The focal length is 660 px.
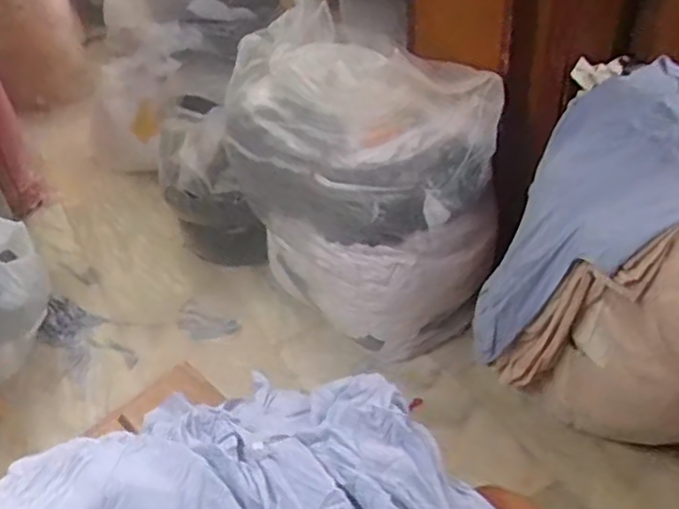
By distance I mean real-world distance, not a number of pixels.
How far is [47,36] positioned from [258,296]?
1.414 meters

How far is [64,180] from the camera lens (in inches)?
88.30

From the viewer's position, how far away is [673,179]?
1.087 m

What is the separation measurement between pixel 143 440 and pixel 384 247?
783 millimetres

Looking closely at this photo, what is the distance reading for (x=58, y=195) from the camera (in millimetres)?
2185

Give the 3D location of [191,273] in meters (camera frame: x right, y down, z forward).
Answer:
(-0.400, 0.051, 1.773)

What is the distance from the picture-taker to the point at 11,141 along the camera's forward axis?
1.995 metres

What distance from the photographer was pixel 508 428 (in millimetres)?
1353

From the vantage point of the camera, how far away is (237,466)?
555 millimetres

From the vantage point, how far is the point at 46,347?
1.550 metres

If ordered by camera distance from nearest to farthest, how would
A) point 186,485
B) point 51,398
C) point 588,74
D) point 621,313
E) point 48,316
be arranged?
point 186,485 < point 621,313 < point 588,74 < point 51,398 < point 48,316

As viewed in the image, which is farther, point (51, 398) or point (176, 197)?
point (176, 197)

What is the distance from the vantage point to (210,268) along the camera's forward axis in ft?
5.877

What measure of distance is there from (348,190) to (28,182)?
1.242 m

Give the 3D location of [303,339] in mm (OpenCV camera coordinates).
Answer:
(-83, 195, 1522)

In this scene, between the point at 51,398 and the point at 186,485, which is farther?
the point at 51,398

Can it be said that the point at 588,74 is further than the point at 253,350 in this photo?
No

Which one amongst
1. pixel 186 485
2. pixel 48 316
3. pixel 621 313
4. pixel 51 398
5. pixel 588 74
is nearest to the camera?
pixel 186 485

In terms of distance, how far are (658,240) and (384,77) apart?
1.817 feet

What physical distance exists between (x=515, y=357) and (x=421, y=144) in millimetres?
437

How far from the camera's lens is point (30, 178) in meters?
2.062

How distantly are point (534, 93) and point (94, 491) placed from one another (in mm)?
994

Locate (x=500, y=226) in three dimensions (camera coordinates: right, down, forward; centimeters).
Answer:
(33.4, -5.8, 139.3)
